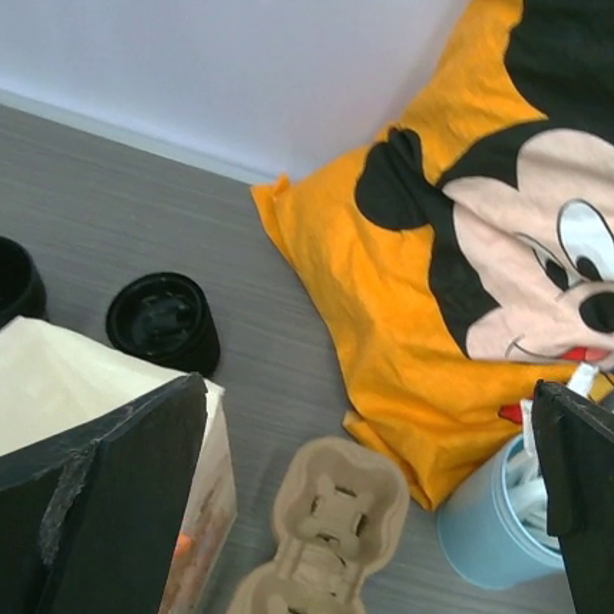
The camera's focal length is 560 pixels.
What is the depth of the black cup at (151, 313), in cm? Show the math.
Physical size ≈ 9.6 cm
Edges: (114, 301), (217, 335)
Size in pixels = sqrt((217 - 114)^2 + (335 - 301)^2) = 108 px
Distance = focal length * physical size / size in pixels = 560 * 9.6 / 108 = 49.8 cm
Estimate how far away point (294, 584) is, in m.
0.433
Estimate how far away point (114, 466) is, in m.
0.097
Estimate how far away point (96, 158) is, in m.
0.686
